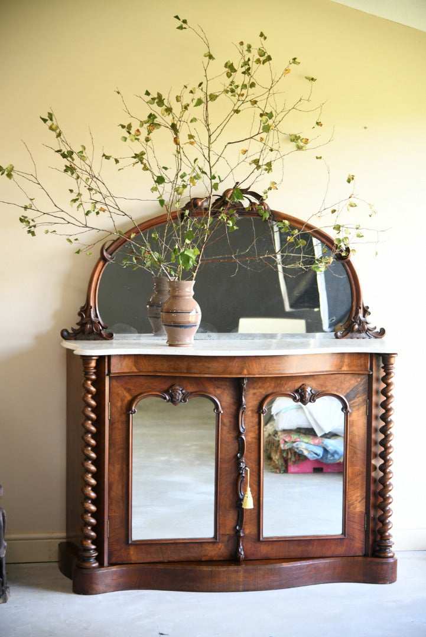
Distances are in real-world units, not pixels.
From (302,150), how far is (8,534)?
226 centimetres

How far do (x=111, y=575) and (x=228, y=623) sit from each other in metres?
0.51

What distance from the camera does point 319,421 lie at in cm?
254

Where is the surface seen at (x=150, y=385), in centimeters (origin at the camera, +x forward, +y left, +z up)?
(243, 25, -27)

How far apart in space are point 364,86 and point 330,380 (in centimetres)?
148

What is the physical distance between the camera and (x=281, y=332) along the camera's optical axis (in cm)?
289

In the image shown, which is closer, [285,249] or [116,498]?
[116,498]

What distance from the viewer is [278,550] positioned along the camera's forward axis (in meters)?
2.52

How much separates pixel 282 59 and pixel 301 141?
0.44m

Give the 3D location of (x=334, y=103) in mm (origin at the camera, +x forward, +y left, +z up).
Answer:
(2947, -587, 1043)

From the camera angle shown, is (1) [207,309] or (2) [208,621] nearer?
(2) [208,621]

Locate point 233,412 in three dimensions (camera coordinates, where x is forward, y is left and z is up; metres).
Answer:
(2.48, -0.08, -0.38)

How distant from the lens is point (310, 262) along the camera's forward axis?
2.91m

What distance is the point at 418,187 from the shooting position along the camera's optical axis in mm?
3020

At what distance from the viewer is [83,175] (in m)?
2.79

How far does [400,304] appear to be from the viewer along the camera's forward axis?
3016 mm

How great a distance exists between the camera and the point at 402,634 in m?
2.21

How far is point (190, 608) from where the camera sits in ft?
7.70

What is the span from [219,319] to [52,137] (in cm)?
112

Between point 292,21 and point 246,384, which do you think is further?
point 292,21

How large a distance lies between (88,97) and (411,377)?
2.04 meters
